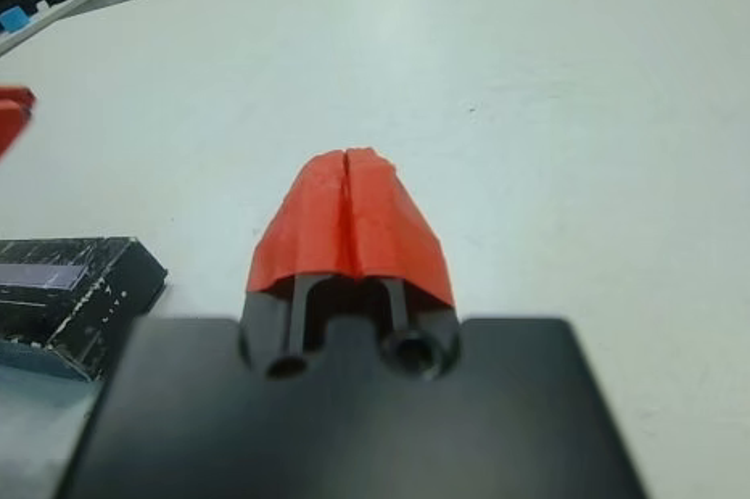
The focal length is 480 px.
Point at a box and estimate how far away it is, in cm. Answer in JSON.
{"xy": [41, 305], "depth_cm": 19.6}
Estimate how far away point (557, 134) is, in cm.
20.9
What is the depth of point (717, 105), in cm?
19.0
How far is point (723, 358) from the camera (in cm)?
12.2
